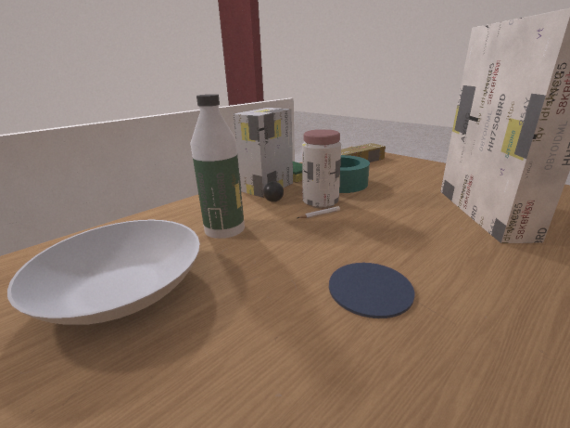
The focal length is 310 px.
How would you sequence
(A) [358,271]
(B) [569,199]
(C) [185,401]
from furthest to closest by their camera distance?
(B) [569,199] > (A) [358,271] > (C) [185,401]

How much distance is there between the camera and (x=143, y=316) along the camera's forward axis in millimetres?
340

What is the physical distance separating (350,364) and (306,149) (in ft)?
1.178

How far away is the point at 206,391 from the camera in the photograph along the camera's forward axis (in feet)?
0.849

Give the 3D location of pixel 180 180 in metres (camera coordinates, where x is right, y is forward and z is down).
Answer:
(-0.304, 0.915, -0.098)

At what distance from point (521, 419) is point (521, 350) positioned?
0.073m

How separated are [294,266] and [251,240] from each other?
3.73 inches

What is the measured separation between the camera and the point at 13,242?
2.250 ft

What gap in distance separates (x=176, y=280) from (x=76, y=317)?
9.0cm

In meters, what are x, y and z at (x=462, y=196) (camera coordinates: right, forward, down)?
(0.309, 0.549, -0.031)

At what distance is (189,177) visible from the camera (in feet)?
3.061

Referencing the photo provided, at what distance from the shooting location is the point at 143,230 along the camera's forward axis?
448 mm

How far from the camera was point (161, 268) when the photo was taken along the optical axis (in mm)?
411

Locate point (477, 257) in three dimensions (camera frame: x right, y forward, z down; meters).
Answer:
(0.257, 0.419, 0.058)

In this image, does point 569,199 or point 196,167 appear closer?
point 196,167

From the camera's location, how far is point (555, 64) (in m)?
0.349

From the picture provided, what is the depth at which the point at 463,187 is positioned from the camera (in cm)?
54.2

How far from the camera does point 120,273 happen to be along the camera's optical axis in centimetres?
40.6

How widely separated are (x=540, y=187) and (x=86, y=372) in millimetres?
554

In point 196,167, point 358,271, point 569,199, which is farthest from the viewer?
point 569,199

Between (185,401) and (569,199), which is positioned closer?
(185,401)

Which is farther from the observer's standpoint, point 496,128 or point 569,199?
point 569,199

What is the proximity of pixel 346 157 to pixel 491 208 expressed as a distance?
12.45 inches
